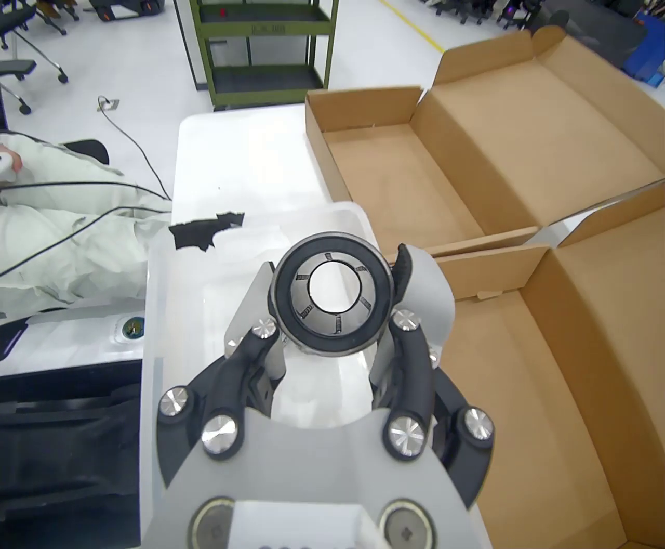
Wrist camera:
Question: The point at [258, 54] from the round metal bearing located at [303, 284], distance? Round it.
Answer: 182 centimeters

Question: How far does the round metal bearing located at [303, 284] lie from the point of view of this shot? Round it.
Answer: 11 centimeters

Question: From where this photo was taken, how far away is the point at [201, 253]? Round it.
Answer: 24 centimeters

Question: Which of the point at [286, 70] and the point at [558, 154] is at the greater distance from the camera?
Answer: the point at [286, 70]

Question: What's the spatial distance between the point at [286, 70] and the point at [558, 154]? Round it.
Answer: 159 centimeters

